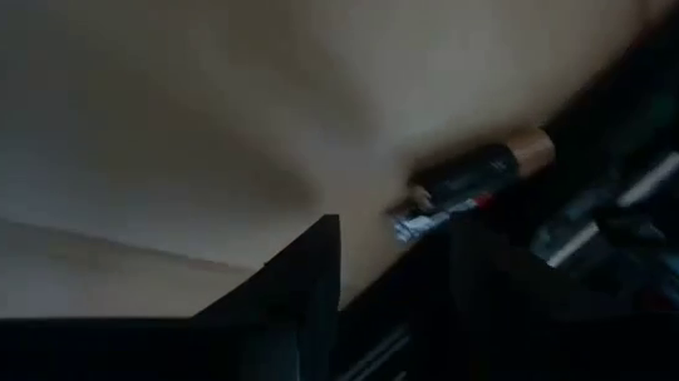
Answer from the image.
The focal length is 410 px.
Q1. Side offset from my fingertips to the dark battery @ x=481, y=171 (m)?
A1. 0.028 m right

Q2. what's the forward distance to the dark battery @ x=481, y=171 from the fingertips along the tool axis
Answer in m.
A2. 0.020 m

